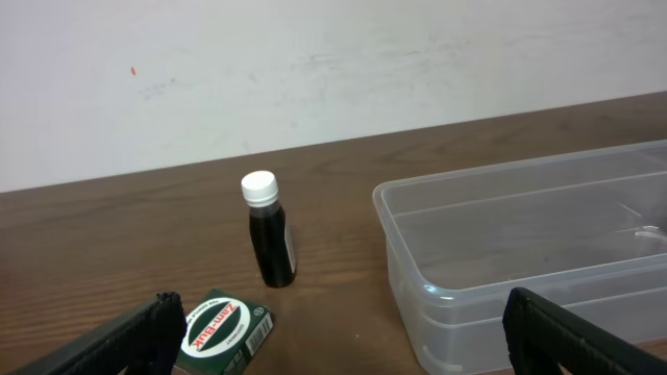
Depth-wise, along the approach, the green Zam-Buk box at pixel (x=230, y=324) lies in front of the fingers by 13 cm.
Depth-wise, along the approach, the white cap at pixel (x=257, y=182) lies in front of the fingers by 20 cm.
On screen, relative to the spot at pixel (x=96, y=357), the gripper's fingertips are higher.
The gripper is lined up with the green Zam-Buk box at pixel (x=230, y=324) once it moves 9 cm to the left and 15 cm down.
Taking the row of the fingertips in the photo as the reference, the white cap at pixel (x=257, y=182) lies above it.
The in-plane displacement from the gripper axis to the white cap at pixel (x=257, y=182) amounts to 7 cm to the left and 5 cm down.
